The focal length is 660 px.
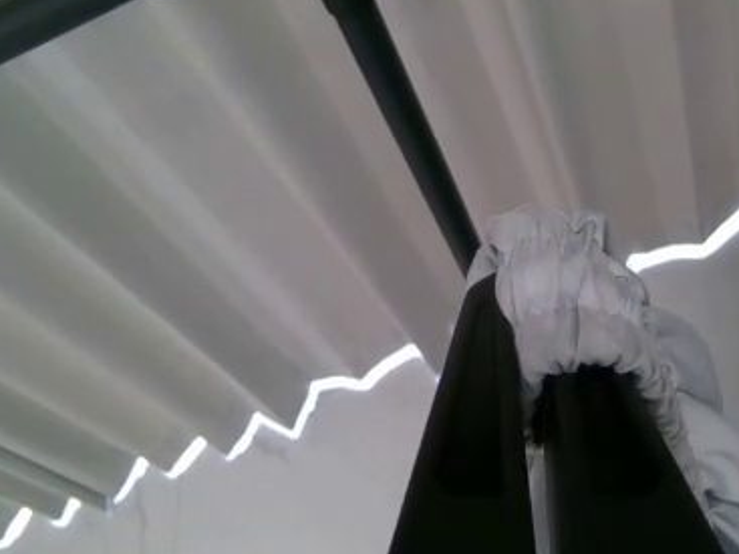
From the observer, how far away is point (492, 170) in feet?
3.948

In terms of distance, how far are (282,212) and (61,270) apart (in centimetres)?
39.9

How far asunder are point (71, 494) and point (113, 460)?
142 mm

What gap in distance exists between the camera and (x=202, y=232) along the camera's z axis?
123.0cm

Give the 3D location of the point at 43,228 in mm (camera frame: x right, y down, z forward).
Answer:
(-529, -77, 1161)

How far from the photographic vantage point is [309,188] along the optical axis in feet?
3.831

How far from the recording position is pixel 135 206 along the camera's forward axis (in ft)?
3.863

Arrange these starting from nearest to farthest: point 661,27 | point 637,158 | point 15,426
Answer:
point 661,27 → point 637,158 → point 15,426

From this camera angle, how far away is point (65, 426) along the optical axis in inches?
60.30

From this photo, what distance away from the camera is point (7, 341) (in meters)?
1.325

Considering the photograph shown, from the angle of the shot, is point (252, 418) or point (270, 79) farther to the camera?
point (252, 418)

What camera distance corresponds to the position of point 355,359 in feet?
5.068

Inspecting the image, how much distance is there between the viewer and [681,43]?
1.018m

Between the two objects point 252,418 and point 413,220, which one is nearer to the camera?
point 413,220

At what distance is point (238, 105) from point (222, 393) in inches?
28.71

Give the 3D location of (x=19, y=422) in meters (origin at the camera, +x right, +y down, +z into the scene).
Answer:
(-0.738, 0.313, 1.489)

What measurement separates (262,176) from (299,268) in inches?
9.05

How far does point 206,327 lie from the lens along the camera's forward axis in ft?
4.568

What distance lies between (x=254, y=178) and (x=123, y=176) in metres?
0.203

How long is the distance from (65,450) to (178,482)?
10.13 inches

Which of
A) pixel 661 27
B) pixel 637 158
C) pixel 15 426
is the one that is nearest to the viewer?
pixel 661 27

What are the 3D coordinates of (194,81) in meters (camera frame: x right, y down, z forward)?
(-0.251, -0.285, 1.017)
